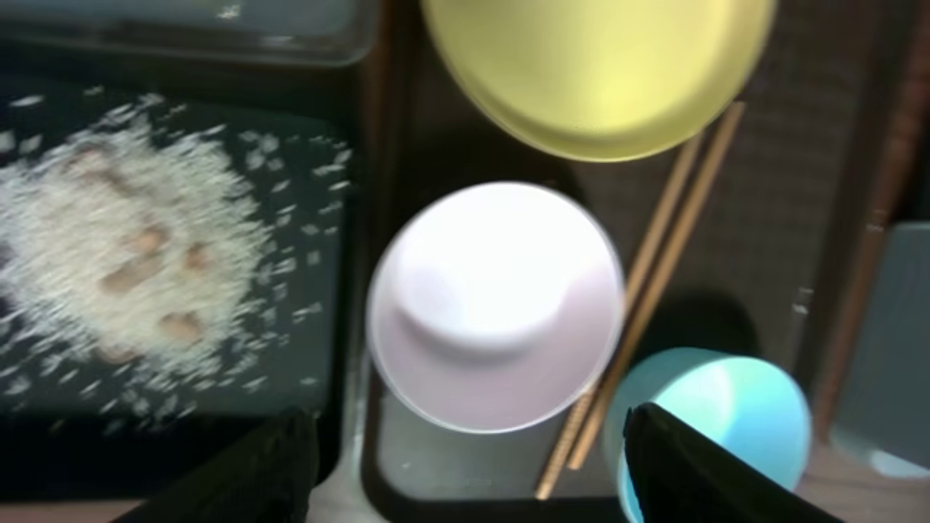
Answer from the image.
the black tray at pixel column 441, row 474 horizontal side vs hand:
left
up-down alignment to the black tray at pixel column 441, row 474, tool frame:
16.3 cm down
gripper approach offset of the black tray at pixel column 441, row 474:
12.4 cm
